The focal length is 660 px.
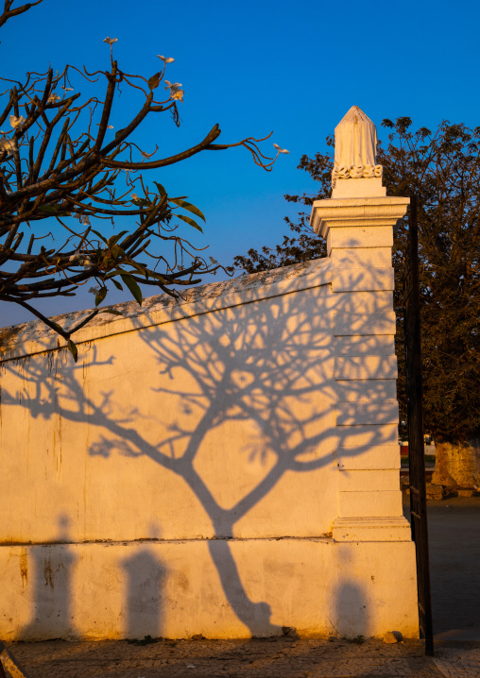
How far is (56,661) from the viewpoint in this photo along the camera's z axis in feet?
17.4

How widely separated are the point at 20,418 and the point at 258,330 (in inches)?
96.5

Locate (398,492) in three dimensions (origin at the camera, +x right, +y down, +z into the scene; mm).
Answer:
(1395, 1354, 5836)

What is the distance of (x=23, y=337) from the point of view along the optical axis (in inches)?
255

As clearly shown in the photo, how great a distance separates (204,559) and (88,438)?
5.09 ft

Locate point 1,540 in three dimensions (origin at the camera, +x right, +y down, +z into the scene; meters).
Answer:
(-2.26, 1.91, 6.27)

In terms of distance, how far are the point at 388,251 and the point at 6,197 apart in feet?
12.6

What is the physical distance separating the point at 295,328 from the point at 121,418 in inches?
72.3

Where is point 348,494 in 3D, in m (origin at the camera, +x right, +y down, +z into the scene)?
(0.96, 1.37, 5.85)

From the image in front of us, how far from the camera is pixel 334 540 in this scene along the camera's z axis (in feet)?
18.9

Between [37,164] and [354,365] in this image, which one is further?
[354,365]

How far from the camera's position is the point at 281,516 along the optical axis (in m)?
5.96

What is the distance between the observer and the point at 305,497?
19.5 ft

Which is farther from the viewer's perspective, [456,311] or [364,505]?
[456,311]

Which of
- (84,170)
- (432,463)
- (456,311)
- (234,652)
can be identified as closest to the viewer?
(84,170)

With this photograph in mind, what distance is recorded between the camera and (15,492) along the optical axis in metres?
6.29

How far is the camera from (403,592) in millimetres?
5641

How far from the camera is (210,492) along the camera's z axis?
19.9ft

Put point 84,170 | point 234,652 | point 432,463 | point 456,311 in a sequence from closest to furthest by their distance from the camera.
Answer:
point 84,170
point 234,652
point 456,311
point 432,463

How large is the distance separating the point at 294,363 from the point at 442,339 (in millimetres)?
12488

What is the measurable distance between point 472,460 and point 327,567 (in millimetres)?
15325

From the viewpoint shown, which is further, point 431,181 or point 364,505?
point 431,181

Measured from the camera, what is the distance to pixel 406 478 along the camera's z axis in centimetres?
2448
